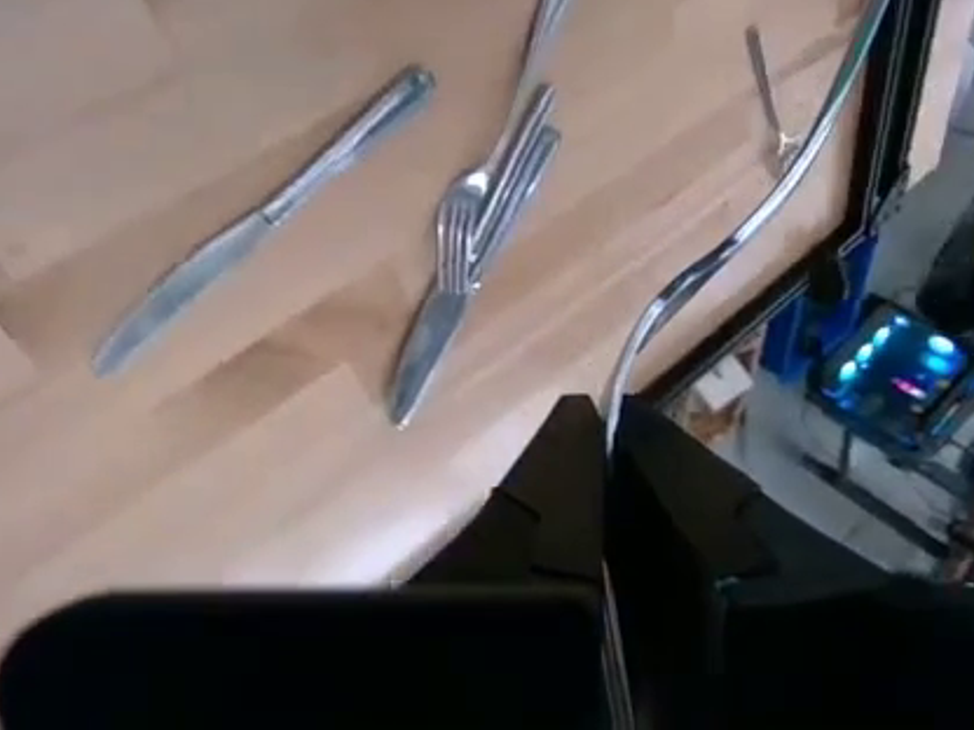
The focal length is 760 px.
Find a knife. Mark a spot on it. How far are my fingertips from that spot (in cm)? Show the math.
Where the fingertips would meet: pixel (592, 433), depth: about 10.9 cm
Knife: pixel (268, 218), depth: about 36.6 cm
Ahead = object depth - fingertip depth = 36.6 - 10.9 = 25.7 cm
Right of the fingertips: about -13.2 cm
Down from the fingertips: about -6.0 cm
Straight-line distance = sqrt(ahead^2 + right^2 + down^2) = sqrt(25.7^2 + (-13.2)^2 + (-6.0)^2) = 29.5 cm
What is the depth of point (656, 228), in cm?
58.6
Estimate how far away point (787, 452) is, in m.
3.67
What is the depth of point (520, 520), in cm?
6.8
